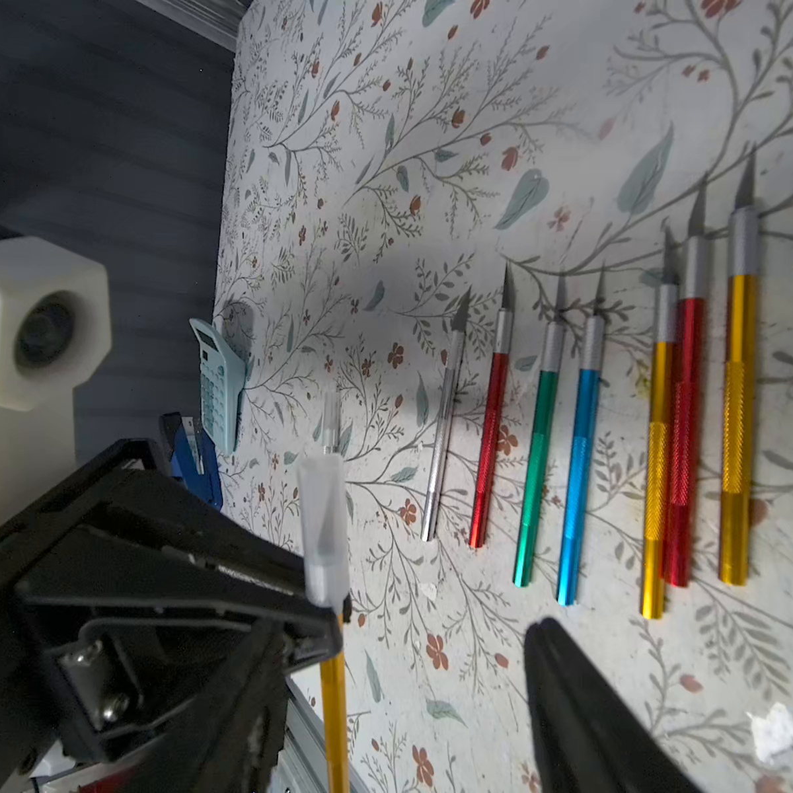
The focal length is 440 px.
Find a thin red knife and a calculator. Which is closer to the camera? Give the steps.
Thin red knife: at (507, 287), depth ≈ 22.5 cm
Calculator: at (221, 365), depth ≈ 51.6 cm
Depths: 22.5 < 51.6
Closer: thin red knife
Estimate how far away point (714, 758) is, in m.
0.15
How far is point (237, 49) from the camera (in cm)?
63.6
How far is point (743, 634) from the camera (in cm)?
14.4
